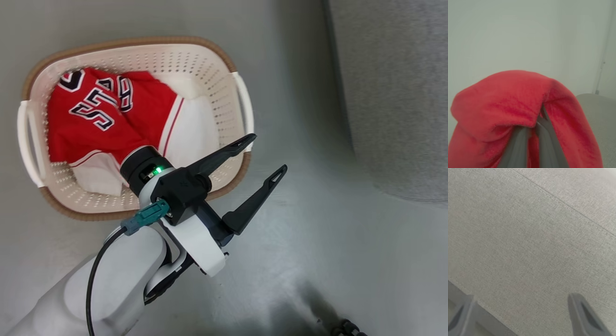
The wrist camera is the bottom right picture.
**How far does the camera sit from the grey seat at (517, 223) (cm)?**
about 31.9cm

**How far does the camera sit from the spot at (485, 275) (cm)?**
about 35.7cm

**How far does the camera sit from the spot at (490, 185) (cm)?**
about 33.1cm

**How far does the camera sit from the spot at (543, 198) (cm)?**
about 31.6cm

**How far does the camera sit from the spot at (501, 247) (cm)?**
about 33.5cm

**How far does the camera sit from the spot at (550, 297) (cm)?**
about 32.0cm

